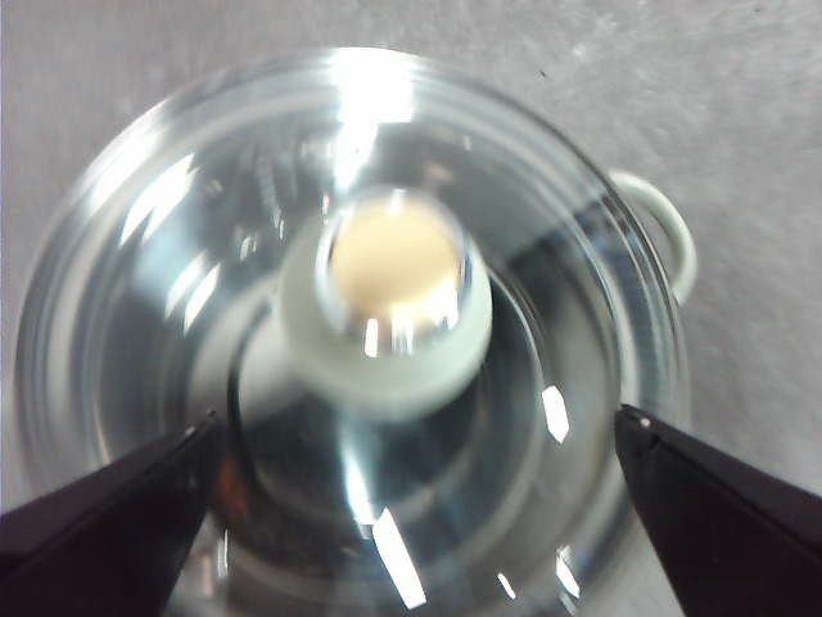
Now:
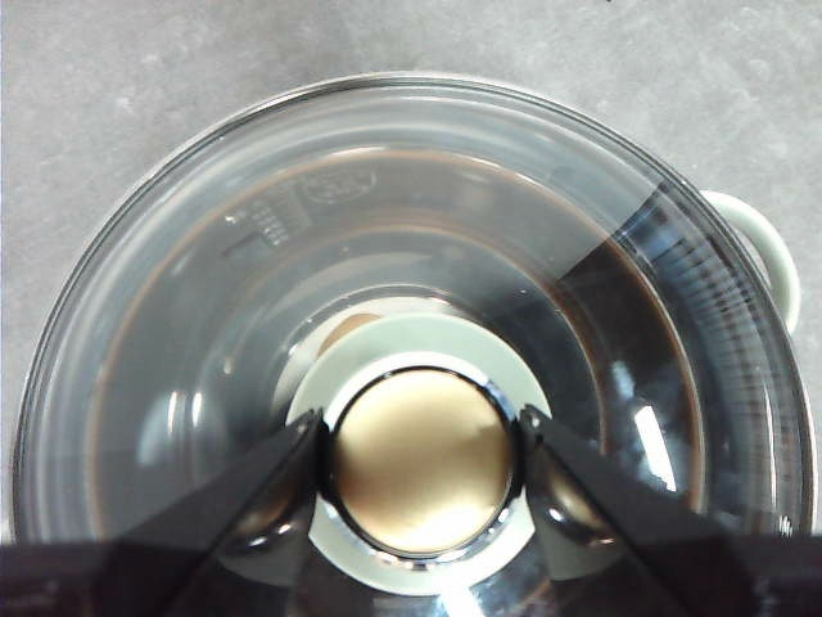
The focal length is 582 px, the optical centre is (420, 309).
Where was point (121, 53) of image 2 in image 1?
[130, 67]
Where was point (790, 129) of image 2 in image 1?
[688, 176]
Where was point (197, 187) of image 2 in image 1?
[220, 113]
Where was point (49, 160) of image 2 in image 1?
[50, 145]
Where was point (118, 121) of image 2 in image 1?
[120, 120]
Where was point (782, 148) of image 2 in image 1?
[683, 190]
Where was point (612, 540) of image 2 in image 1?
on the gripper
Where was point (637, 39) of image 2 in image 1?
[567, 100]
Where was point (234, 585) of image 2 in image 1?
on the gripper
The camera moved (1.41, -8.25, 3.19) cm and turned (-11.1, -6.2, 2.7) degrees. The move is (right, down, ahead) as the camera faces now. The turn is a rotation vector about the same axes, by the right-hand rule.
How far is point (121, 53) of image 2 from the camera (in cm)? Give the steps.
Same point in image 1: (130, 67)
Lens distortion: small
Without the rotation = (130, 67) rotated by (11.1, 6.2, -2.7) degrees = (166, -48)
Parallax in y = -48 - 53 = -101 px
Pixels from centre = -48 - 309 = -357 px
Depth = (focal length · move down - pixels from centre · move ahead) / parallax = (582 · (-8.25) - (-357) · 3.19) / (-101) = (-4801.5 - (-1138.83)) / (-101) = -3662.67 / (-101) = 36.3 cm
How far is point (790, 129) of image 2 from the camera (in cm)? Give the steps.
Same point in image 1: (688, 176)
Lens distortion: small
Without the rotation = (688, 176) rotated by (11.1, 6.2, -2.7) degrees = (781, 21)
Parallax in y = 21 - 129 = -108 px
Pixels from centre = 21 - 309 = -288 px
Depth = (focal length · move down - pixels from centre · move ahead) / parallax = (582 · (-8.25) - (-288) · 3.19) / (-108) = (-4801.5 - (-918.72)) / (-108) = -3882.78 / (-108) = 36.0 cm
